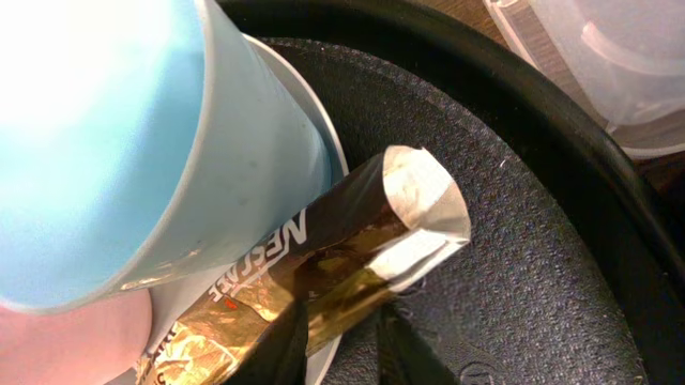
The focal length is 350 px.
Suppose the blue cup at (x=140, y=139) gets carried past the foil wrapper at (x=320, y=266) to its far side. Would it go right or left across the image? Right.
If someone meant to list the blue cup at (x=140, y=139) and the foil wrapper at (x=320, y=266) from left to right but mistakenly went right to left, which would they name first, the foil wrapper at (x=320, y=266) or the blue cup at (x=140, y=139)? The foil wrapper.
If this photo were cut into a left photo and a right photo, which one, right or left, would the round black tray at (x=514, y=299) mostly be missing from? Left.
